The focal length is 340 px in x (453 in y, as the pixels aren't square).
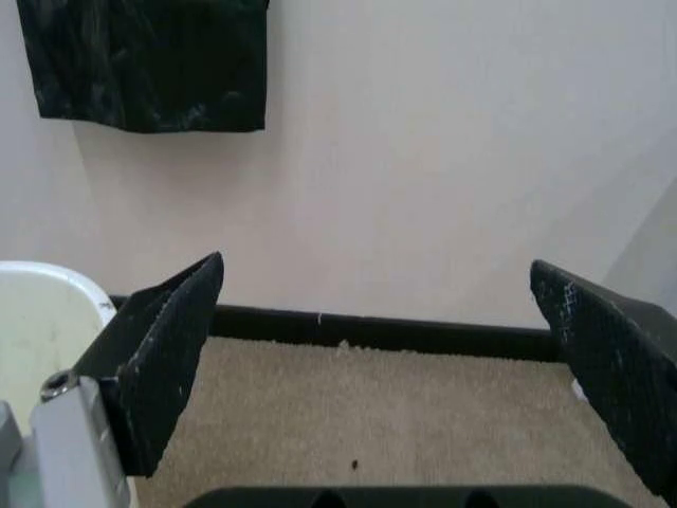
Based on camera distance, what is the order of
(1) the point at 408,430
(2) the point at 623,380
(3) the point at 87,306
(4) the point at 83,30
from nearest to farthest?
(2) the point at 623,380 → (3) the point at 87,306 → (4) the point at 83,30 → (1) the point at 408,430

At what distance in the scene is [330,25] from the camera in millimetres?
445

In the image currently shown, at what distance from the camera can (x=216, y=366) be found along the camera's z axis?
1.900ft

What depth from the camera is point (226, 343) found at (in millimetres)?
617

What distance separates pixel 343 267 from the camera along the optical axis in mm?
573

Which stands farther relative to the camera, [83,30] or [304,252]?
[304,252]

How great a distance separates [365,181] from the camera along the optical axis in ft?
1.699

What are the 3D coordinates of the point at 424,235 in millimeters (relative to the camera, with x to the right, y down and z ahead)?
(145, -24, 545)

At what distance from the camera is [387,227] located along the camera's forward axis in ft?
1.781

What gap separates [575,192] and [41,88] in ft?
2.505

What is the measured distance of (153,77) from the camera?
1.288 ft

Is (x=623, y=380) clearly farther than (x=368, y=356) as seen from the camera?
No

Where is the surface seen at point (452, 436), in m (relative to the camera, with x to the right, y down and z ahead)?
(0.175, 0.201, 0.501)

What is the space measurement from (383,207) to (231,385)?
0.325 m

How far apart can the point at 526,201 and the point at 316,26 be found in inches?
14.42

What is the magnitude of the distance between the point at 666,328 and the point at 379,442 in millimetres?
452

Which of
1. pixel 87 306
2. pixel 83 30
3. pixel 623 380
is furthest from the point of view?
pixel 83 30

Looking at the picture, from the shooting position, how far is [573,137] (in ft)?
1.589

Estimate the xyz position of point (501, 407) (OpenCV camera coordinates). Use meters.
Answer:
(0.268, 0.182, 0.538)

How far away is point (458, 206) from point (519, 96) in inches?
5.50

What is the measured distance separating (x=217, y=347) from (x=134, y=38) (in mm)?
384

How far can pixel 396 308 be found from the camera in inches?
23.43

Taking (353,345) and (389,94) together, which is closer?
(389,94)
